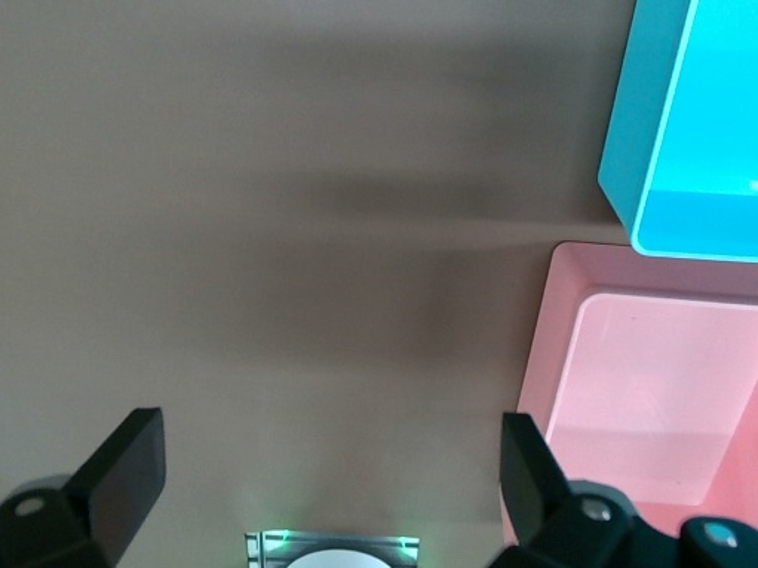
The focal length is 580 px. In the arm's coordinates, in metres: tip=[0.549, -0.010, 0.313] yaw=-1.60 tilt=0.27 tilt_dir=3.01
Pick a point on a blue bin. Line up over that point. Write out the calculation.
Blue bin: at (631, 110)
Where the gripper would land: (368, 141)
Offset right in the picture ≈ 0.186 m
Offset up in the picture ≈ 0.031 m
Picture right, in the arm's axes = (cos(yaw), sin(yaw)) = (cos(-1.60), sin(-1.60)) = (-0.029, -1.000)
Picture up, in the arm's axes = (-sin(yaw), cos(yaw)) = (1.000, -0.029)
Move = offset right × picture right + offset up × picture up = 0.186 × (-0.029, -1.000) + 0.031 × (1.000, -0.029) = (0.026, -0.187) m
Goal = tip + move = (0.549, -0.010) + (0.026, -0.187) = (0.575, -0.197) m
Distance to move = √(0.026² + (-0.187)²) = 0.189 m
Lined up already (within 0.02 m)? 0.189 ≥ 0.02, so no
